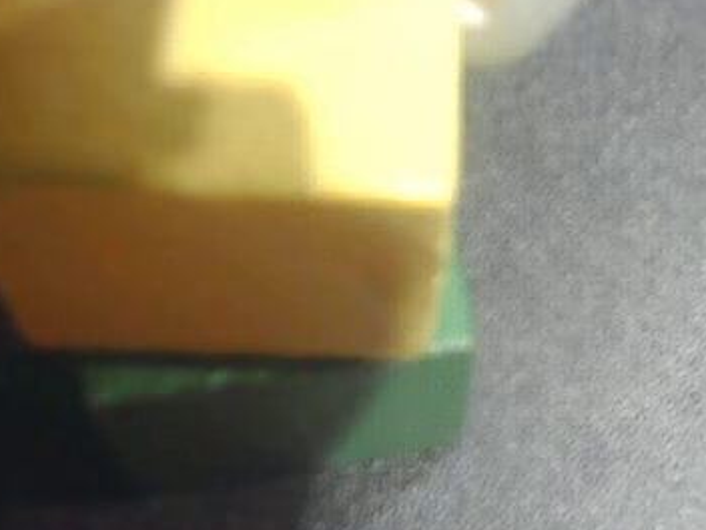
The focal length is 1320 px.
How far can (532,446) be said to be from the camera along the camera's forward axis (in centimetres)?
8.9

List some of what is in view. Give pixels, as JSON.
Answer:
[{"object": "yellow cube", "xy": [209, 53]}, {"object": "green cube", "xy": [279, 414]}]

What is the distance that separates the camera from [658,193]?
0.09 metres

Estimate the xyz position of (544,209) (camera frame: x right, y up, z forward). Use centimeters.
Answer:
(1.3, 0.4, 9.2)

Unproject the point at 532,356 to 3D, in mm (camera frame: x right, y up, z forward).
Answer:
(12, -6, 90)

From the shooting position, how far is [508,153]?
3.65 inches

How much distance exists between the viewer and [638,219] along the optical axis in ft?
0.30

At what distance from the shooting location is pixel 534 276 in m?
0.09

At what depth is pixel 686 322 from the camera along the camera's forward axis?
90mm

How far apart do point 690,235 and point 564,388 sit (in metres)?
0.01

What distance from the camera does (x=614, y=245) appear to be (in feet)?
0.30

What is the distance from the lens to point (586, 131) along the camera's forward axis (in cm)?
9.2
